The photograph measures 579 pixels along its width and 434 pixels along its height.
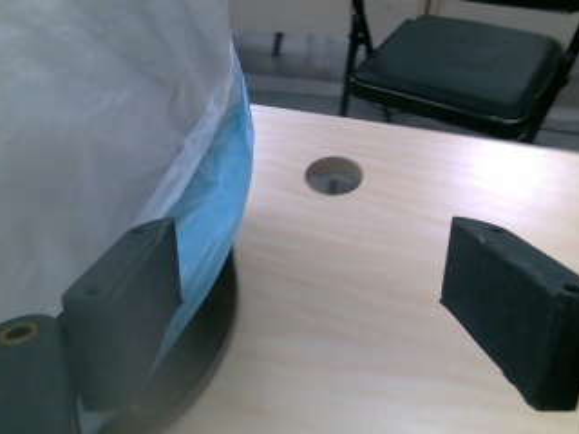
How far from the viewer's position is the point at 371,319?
0.827 feet

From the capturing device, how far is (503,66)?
88.0 cm

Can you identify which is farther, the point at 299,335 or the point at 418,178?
the point at 418,178

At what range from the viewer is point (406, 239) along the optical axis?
29.2 centimetres

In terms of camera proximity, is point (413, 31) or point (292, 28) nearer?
point (413, 31)

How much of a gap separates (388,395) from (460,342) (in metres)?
0.056

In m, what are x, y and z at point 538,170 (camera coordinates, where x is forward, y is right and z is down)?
(0.332, 0.208, -0.039)

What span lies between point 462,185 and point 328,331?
6.73 inches

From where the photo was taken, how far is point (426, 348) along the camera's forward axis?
0.237 meters

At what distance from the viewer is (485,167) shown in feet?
1.108

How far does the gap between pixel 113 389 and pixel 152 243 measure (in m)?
0.030

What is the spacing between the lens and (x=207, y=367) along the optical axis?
235 millimetres

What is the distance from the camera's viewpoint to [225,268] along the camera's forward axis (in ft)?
0.917

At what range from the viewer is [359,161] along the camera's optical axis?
35.1cm

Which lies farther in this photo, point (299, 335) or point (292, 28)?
point (292, 28)

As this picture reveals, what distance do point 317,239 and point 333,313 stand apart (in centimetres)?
6.2

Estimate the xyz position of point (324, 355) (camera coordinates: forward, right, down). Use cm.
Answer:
(23.7, 2.1, 8.3)

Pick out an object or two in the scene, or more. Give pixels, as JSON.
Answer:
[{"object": "hem", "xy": [218, 208]}]
